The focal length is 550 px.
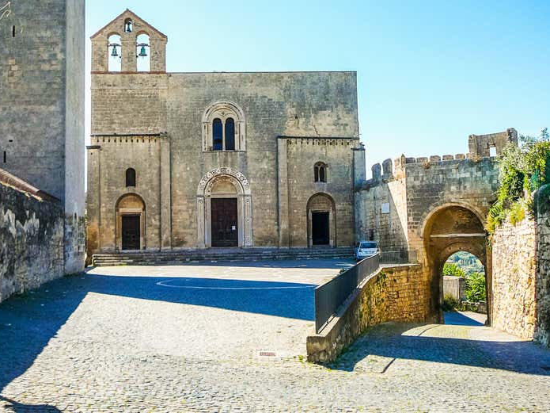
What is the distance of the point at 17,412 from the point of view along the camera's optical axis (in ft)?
17.3

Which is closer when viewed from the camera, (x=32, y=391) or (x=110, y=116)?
(x=32, y=391)

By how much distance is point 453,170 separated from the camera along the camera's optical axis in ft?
75.1

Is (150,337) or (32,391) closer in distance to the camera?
(32,391)

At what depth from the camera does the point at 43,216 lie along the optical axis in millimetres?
15500

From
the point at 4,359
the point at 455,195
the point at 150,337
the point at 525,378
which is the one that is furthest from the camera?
the point at 455,195

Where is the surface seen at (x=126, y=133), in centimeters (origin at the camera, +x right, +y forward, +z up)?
(-806, 2989, 395)

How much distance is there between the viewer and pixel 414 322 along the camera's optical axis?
20.0m

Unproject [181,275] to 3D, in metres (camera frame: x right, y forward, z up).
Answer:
(-3.30, 19.49, -2.43)

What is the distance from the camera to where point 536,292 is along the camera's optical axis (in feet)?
31.3

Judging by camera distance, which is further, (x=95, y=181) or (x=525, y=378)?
(x=95, y=181)

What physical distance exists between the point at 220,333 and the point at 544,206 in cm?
564

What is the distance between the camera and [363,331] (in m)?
13.4

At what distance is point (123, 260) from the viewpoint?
26880mm

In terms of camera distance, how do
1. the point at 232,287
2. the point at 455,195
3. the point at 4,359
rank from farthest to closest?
the point at 455,195 > the point at 232,287 > the point at 4,359

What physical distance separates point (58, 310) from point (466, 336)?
9.48 meters

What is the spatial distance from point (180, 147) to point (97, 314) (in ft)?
65.4

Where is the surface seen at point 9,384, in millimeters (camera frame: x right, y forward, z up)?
(-2937, 6107, -1963)

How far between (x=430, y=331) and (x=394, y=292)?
16.3ft

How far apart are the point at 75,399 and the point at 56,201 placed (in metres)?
13.2

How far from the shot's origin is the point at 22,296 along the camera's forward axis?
1257 cm

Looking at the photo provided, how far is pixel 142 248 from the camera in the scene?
29537 millimetres

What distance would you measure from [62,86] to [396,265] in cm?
1316
